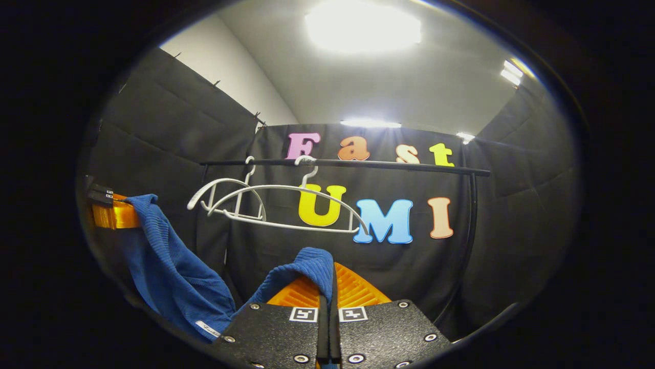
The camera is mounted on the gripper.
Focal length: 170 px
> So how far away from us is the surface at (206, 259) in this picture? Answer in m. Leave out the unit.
0.639
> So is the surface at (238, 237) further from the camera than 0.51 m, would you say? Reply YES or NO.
YES.
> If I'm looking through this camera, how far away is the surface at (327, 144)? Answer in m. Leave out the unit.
1.113
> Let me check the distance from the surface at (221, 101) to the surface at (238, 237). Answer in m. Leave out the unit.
1.094
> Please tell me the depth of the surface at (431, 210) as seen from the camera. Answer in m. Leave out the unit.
0.791
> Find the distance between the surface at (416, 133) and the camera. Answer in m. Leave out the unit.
1.028
